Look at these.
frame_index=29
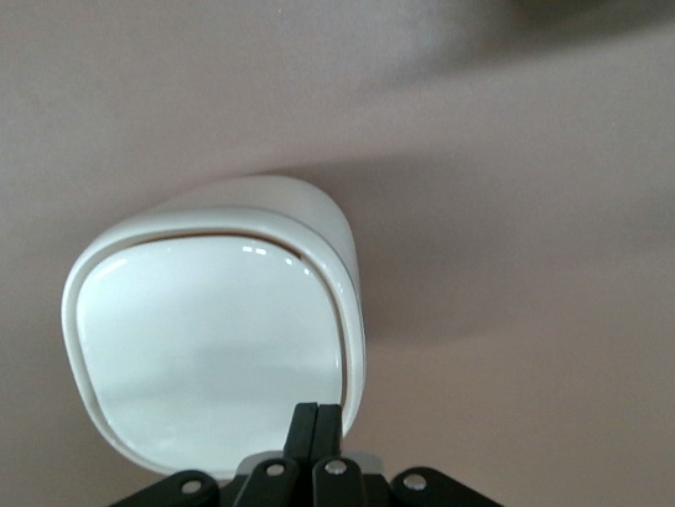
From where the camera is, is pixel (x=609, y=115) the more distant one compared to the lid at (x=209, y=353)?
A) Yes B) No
A)

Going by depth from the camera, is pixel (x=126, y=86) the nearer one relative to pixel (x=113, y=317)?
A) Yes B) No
B)

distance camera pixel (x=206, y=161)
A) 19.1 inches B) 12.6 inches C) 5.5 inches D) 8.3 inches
B)

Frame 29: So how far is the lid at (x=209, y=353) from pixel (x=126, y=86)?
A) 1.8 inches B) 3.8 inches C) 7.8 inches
C)

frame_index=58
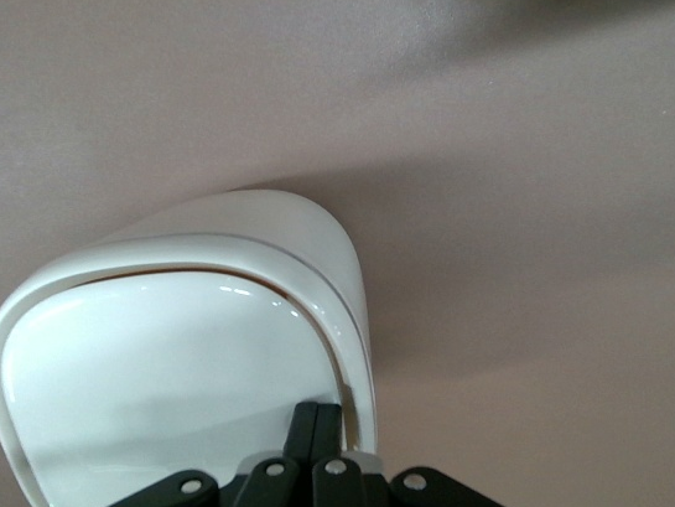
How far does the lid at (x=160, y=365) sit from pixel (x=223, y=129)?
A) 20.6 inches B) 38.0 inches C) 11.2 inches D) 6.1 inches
D)

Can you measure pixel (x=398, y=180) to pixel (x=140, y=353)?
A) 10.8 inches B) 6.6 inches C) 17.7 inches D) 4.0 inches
B)

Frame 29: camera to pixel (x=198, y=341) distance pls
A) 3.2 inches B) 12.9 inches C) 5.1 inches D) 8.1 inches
D)

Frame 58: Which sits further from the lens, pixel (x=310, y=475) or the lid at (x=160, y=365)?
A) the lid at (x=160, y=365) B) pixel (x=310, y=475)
A)

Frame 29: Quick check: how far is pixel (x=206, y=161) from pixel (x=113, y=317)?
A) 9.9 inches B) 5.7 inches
B)

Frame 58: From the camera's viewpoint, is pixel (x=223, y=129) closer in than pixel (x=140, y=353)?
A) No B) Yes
A)

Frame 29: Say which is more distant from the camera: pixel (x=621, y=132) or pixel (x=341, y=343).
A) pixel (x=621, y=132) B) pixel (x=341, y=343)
A)

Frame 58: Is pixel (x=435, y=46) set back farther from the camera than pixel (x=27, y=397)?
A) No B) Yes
B)

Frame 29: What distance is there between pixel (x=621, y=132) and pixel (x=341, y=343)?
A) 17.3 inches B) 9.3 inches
B)

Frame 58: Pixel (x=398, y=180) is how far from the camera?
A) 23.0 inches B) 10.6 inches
B)

